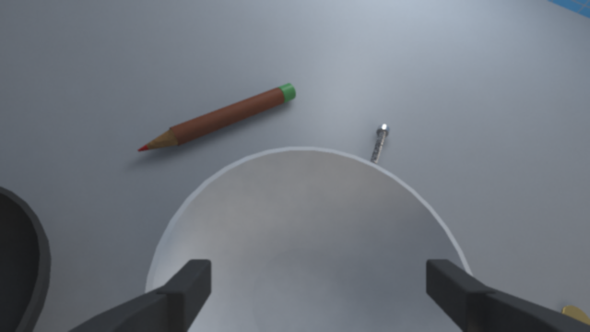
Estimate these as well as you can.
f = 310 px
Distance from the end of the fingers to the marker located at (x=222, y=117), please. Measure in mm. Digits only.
165

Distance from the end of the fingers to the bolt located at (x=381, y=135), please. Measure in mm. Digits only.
178

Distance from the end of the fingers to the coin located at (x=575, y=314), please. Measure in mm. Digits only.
213

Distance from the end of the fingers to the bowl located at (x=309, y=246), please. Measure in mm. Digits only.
77

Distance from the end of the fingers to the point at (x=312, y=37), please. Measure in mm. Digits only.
310

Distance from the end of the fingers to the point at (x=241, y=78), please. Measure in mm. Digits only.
229

